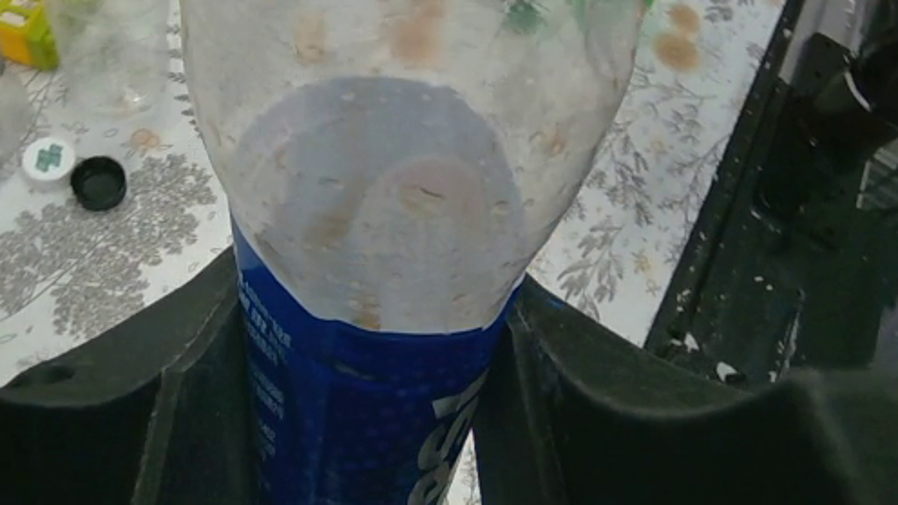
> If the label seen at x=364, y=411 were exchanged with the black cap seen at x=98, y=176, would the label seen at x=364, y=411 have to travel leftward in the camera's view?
yes
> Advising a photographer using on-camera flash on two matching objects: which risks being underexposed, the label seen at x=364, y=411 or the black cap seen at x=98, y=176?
the black cap
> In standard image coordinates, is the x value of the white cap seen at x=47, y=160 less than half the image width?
yes
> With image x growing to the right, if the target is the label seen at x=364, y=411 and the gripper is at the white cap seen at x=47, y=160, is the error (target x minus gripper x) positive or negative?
positive
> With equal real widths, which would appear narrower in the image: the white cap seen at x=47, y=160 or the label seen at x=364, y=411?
the white cap
